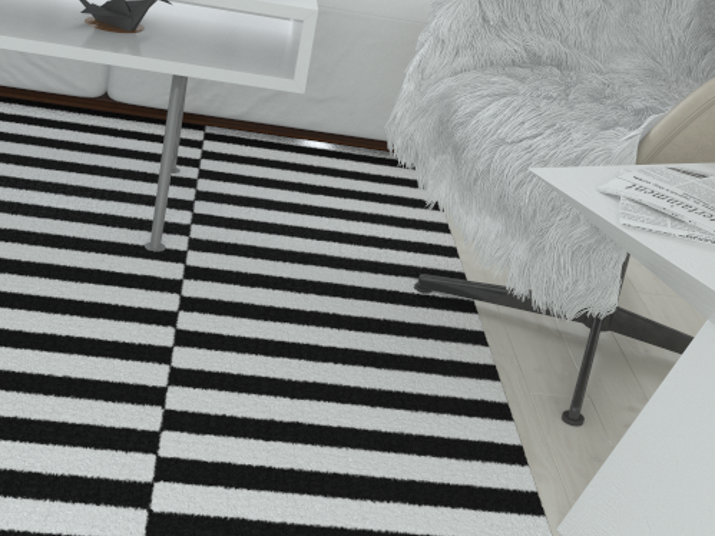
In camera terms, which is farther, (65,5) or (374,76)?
(374,76)

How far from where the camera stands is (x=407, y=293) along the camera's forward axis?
2469mm

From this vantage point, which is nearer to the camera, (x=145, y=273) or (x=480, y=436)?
(x=480, y=436)

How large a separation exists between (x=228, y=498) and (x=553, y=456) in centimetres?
54

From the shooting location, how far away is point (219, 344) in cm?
216

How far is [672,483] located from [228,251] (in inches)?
43.9

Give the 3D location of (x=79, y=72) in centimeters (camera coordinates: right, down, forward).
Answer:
(-65, -46, 300)

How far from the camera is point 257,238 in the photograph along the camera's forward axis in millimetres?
2587

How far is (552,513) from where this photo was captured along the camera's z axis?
1870 millimetres

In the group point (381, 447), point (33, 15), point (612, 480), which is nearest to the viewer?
point (612, 480)

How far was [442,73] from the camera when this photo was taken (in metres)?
2.26

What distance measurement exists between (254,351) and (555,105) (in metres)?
0.65

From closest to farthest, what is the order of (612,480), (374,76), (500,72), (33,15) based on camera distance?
(612,480) → (500,72) → (33,15) → (374,76)

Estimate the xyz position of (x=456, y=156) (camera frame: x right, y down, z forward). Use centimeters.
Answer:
(17, -19, 218)

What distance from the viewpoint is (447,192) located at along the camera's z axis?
222 cm

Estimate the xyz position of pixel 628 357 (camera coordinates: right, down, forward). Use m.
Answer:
(0.51, 0.17, 2.38)

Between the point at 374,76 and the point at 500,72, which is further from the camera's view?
the point at 374,76

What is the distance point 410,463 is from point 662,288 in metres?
1.01

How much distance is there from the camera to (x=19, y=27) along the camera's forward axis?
2325 millimetres

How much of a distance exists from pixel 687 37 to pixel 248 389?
1.08m

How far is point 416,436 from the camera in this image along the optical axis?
2.00 m

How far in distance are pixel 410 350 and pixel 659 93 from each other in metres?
0.64

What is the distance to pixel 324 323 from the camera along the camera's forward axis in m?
2.30
